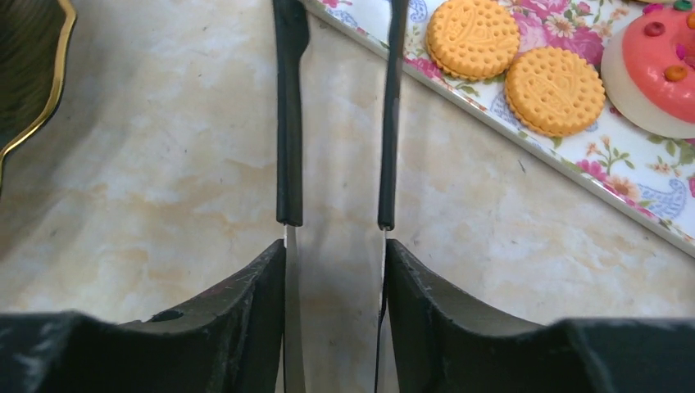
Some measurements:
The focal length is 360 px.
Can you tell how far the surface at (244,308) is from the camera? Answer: 8.1 centimeters
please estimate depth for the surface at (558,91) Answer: 17.3 centimeters
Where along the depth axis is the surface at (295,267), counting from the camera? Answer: 15.4 centimeters
